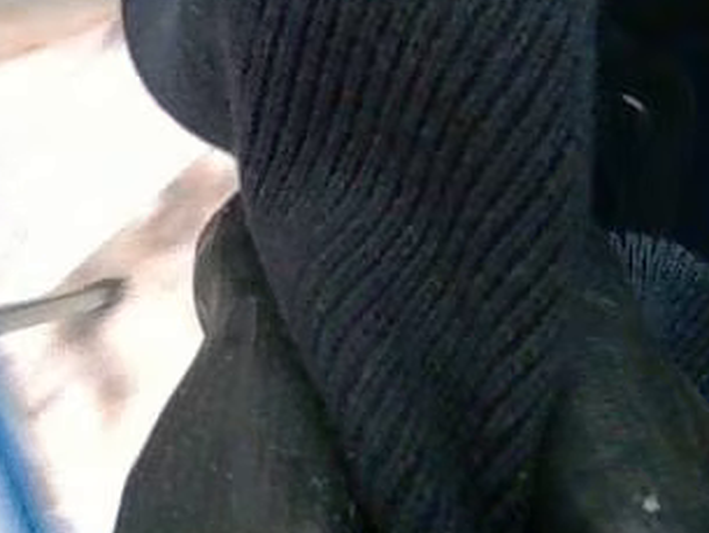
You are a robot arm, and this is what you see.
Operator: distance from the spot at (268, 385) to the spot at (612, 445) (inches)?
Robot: roughly 0.8 inches
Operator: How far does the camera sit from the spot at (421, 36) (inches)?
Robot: Roughly 2.3 inches from the viewpoint.
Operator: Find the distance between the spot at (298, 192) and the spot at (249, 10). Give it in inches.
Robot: About 0.5 inches, straight-line.
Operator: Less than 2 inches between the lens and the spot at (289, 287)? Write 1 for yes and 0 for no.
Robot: 0
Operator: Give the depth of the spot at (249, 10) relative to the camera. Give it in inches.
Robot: Maybe 2.4 inches.
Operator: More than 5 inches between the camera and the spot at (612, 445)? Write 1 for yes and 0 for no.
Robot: 0
